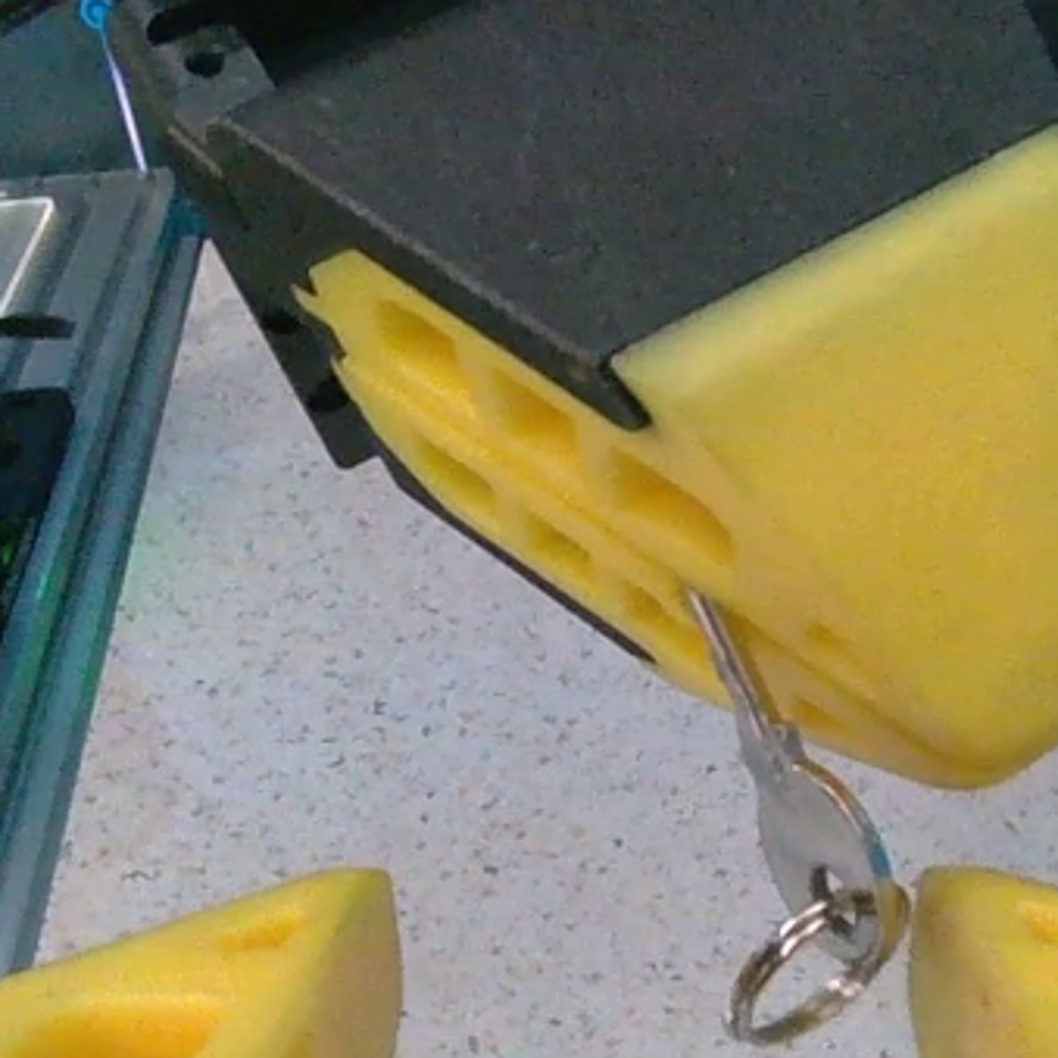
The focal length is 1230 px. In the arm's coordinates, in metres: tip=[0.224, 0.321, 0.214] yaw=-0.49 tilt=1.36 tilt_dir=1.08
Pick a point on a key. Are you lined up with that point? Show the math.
Key: pixel (794, 813)
Where the gripper would land, going straight down: below the image
Gap right in the image ≈ 0.010 m
Gap up in the image ≈ 0.005 m
Image right, in the arm's axes = (cos(yaw), sin(yaw)) = (cos(-0.49), sin(-0.49)) = (0.882, -0.471)
Image up, in the arm's axes = (-sin(yaw), cos(yaw)) = (0.471, 0.882)
Move = gap right × image right + gap up × image up = 0.010 × (0.882, -0.471) + 0.005 × (0.471, 0.882) = (0.011, 0.000) m
Goal = tip + move = (0.224, 0.321) + (0.011, 0.000) = (0.235, 0.321) m
Length of the move = √(0.011² + 0.000²) = 0.011 m
Lined up (within 0.02 m)? 0.011 < 0.02, so yes
